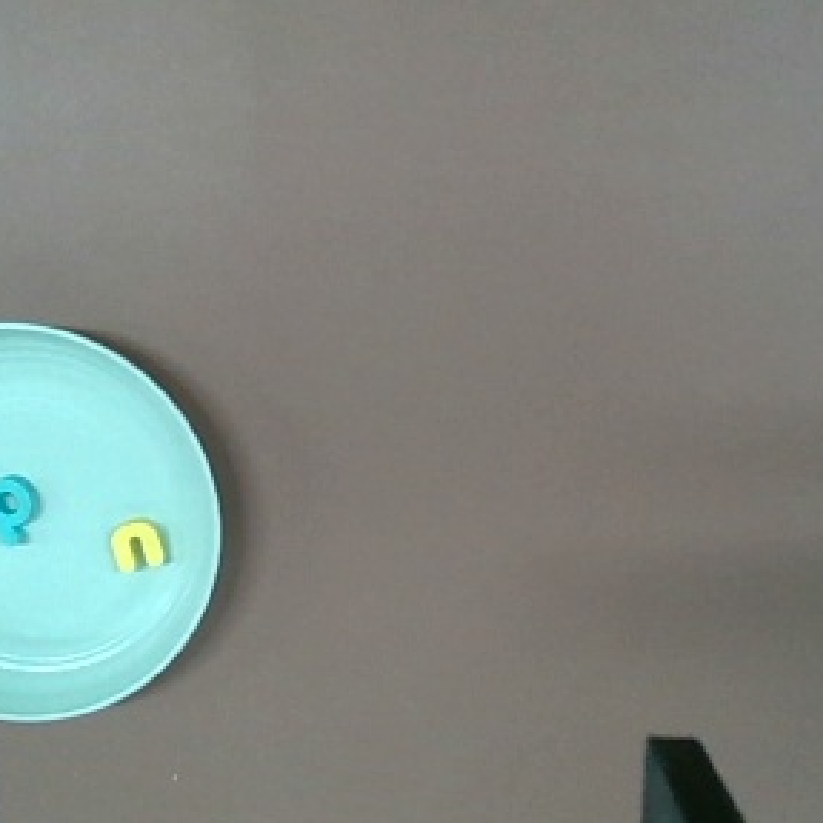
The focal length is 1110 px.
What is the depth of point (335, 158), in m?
0.53
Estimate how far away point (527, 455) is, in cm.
54.7
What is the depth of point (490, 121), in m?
0.53
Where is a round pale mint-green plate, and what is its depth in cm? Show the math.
Pixel: (35, 627)
Endpoints: (15, 324), (15, 718)
Apparent size = 718 - 324 = 394 px
True size: about 19.9 cm
Distance = focal length * true size / apparent size = 1110 * 19.9 / 394 = 56.1 cm
